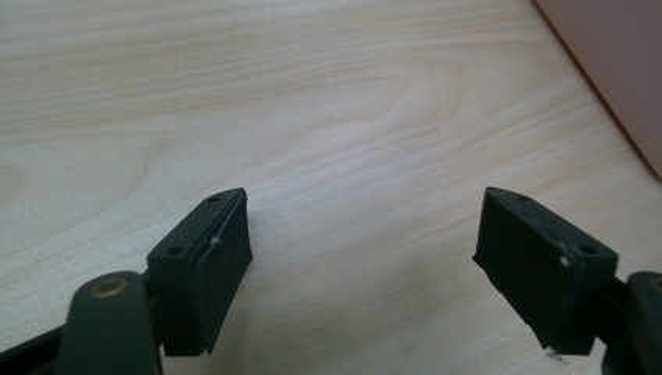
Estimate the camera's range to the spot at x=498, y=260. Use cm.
Roughly 8.8 centimetres
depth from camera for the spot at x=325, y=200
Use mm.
Roughly 122 millimetres
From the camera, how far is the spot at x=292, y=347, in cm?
Roughly 10.8 centimetres
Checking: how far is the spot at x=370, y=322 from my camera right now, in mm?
Roughly 115 millimetres
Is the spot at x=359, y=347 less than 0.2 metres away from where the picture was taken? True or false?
True
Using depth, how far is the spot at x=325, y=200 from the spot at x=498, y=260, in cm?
Roughly 5.9 centimetres
